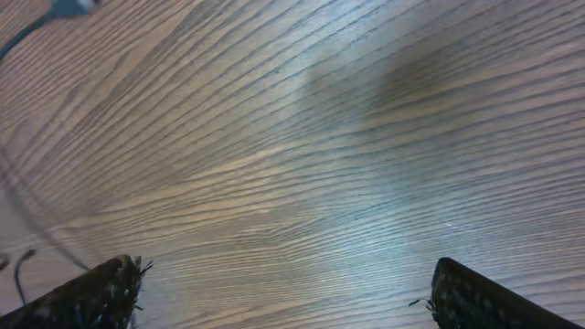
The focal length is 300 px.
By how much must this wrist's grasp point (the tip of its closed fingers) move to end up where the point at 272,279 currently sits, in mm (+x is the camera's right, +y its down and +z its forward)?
(-17, 85, 210)

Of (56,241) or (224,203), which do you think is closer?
(224,203)

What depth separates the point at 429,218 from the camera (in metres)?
0.232

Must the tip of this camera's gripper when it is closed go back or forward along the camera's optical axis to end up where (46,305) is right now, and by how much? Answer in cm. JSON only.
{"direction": "back", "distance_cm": 3.5}

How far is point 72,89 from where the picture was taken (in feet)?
0.909

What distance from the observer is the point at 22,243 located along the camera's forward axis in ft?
1.342

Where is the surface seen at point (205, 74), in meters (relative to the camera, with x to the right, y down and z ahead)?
(-0.067, -0.070, 0.235)

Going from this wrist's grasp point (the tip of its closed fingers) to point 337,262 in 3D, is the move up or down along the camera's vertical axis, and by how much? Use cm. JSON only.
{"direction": "down", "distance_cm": 5.7}

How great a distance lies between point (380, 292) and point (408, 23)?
227mm

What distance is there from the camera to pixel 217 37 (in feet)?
0.724

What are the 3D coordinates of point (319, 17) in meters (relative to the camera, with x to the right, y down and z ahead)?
(0.020, -0.097, 0.197)

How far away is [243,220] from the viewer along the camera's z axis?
0.932 feet

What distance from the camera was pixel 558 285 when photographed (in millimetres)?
225

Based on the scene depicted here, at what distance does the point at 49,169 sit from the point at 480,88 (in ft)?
1.385

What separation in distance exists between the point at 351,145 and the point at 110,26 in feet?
0.718

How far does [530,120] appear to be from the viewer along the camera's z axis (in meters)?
0.187

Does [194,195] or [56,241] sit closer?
[194,195]

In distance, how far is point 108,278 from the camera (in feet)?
0.253

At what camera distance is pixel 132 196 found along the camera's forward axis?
31.3cm

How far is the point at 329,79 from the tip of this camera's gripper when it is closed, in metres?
0.152

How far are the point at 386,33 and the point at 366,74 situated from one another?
1.10 inches

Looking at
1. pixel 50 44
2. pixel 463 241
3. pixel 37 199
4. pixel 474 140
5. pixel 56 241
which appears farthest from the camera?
pixel 56 241

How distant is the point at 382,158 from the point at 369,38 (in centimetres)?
8.5

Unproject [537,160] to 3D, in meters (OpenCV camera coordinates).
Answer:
(0.165, -0.002, 0.195)

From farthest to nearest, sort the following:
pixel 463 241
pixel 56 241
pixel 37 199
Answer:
pixel 56 241
pixel 37 199
pixel 463 241

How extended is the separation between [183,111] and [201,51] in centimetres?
5.4
